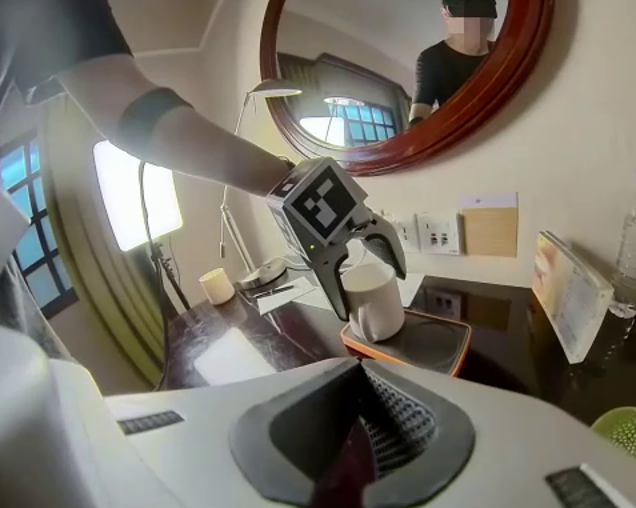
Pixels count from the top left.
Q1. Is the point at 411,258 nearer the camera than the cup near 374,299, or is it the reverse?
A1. cup near 374,299

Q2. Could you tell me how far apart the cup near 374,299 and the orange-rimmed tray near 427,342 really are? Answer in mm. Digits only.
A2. 98

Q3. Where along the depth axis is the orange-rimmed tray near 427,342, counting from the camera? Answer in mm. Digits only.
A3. 229

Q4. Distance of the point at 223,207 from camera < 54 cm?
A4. no

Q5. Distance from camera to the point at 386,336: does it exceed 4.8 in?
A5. yes

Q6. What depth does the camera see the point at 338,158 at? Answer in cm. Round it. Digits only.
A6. 46

